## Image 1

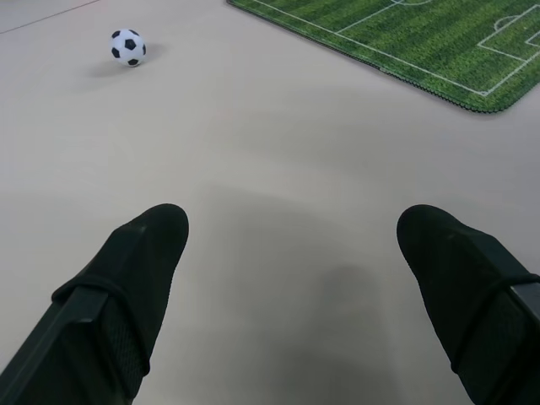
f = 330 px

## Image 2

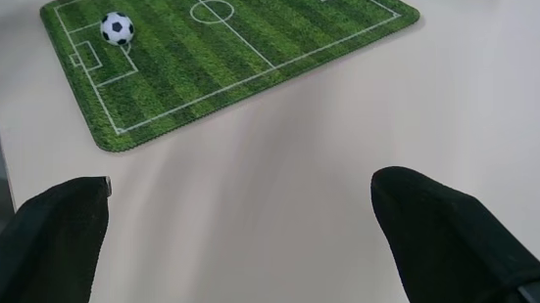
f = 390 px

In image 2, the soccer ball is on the left.
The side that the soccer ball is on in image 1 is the left.
